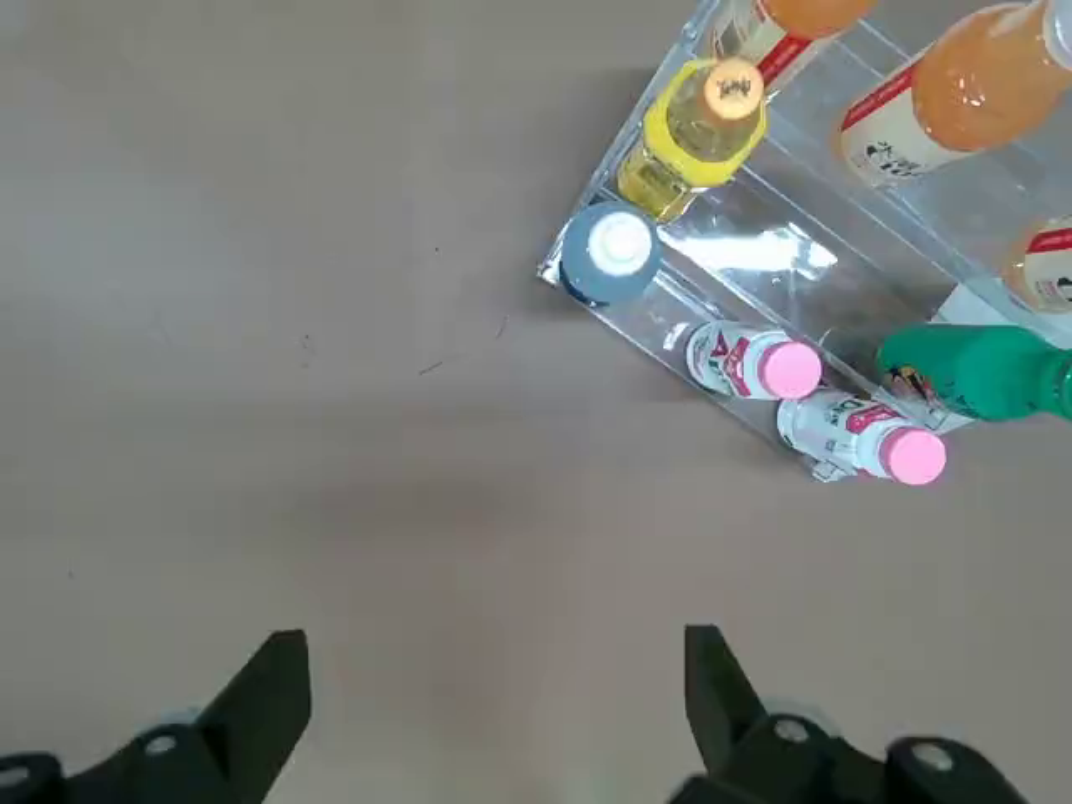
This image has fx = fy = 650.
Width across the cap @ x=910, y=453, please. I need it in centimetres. 4.3 centimetres
